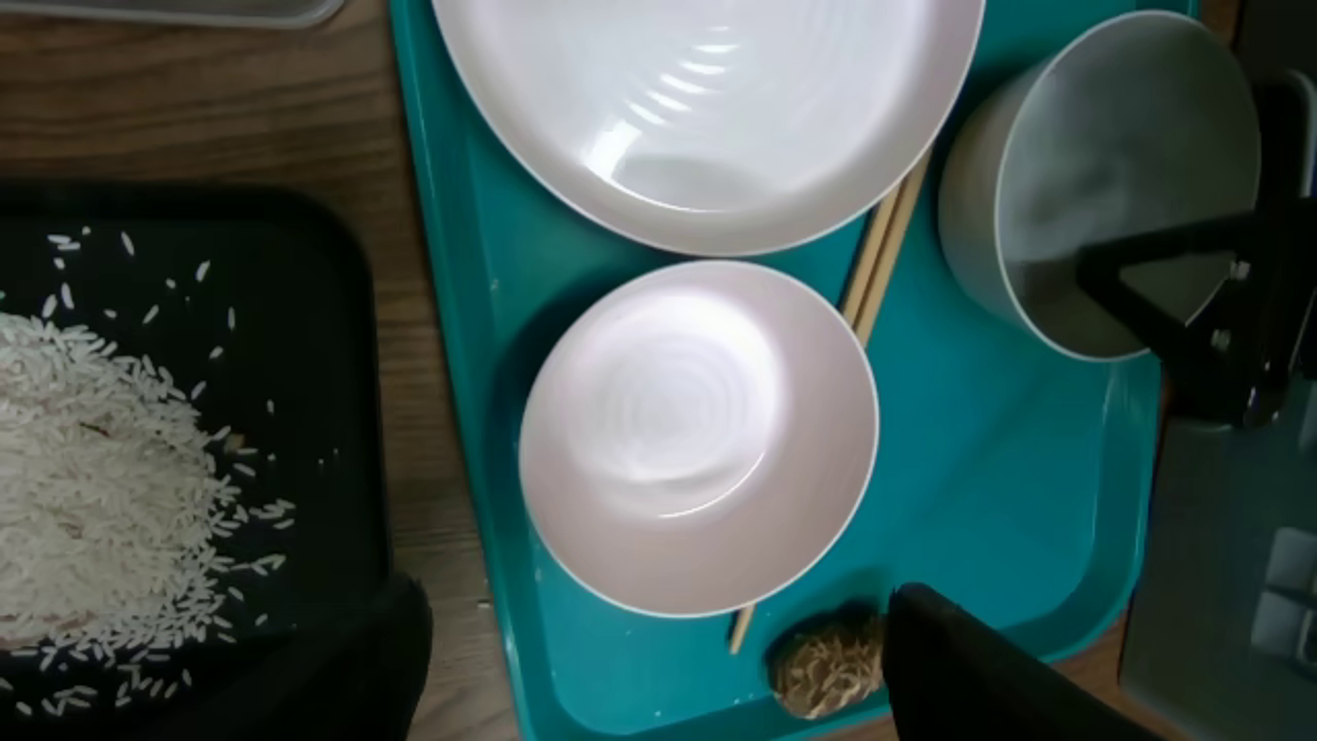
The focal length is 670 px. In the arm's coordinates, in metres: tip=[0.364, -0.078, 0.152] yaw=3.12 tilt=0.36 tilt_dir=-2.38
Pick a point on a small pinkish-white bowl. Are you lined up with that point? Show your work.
Small pinkish-white bowl: pixel (696, 433)
Where the gripper would land: (554, 394)
Error right in the image ≈ 0.054 m
Error up in the image ≈ -0.022 m
Image right, in the arm's axes = (cos(yaw), sin(yaw)) = (cos(3.12), sin(3.12)) = (-1.000, 0.022)
Image up, in the arm's axes = (-sin(yaw), cos(yaw)) = (-0.022, -1.000)
Move = error right · image right + error up · image up = 0.054 · (-1.000, 0.022) + (-0.022) · (-0.022, -1.000) = (-0.054, 0.023) m
Goal = tip + move = (0.364, -0.078) + (-0.054, 0.023) = (0.310, -0.055) m
Distance to move = √((-0.054)² + 0.023²) = 0.059 m
Lined up (within 0.02 m)? 0.059 ≥ 0.02, so no
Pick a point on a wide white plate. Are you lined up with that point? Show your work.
Wide white plate: pixel (710, 103)
Where the gripper would land: (554, 394)
Error right in the image ≈ 0.058 m
Error up in the image ≈ 0.096 m
Image right, in the arm's axes = (cos(yaw), sin(yaw)) = (cos(3.12), sin(3.12)) = (-1.000, 0.022)
Image up, in the arm's axes = (-sin(yaw), cos(yaw)) = (-0.022, -1.000)
Move = error right · image right + error up · image up = 0.058 · (-1.000, 0.022) + 0.096 · (-0.022, -1.000) = (-0.060, -0.095) m
Goal = tip + move = (0.364, -0.078) + (-0.060, -0.095) = (0.304, -0.173) m
Distance to move = √((-0.060)² + (-0.095)²) = 0.112 m
Lined up (within 0.02 m)? 0.112 ≥ 0.02, so no
